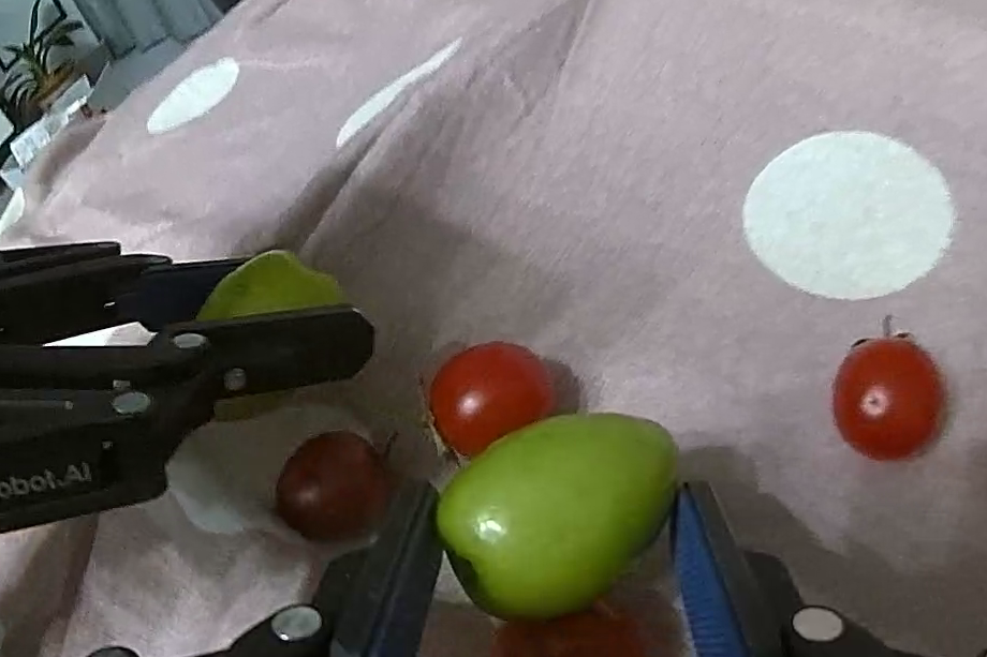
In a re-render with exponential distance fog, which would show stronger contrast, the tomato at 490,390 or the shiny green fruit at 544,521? the shiny green fruit
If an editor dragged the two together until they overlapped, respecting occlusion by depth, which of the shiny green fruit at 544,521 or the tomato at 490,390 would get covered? the tomato
